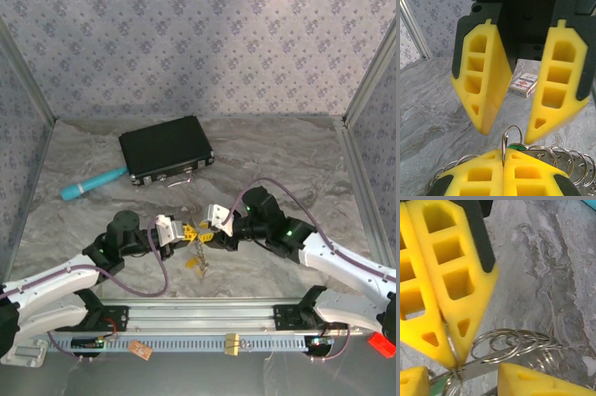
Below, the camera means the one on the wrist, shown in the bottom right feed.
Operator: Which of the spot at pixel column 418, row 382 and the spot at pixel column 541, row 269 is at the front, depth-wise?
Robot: the spot at pixel column 418, row 382
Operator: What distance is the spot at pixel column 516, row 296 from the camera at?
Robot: 34.9 cm
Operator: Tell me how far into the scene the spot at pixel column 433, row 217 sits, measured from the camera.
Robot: 9.7 cm
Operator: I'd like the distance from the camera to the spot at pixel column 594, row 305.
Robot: 36.6 cm
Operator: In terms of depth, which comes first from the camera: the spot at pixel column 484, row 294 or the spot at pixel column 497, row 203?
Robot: the spot at pixel column 484, row 294
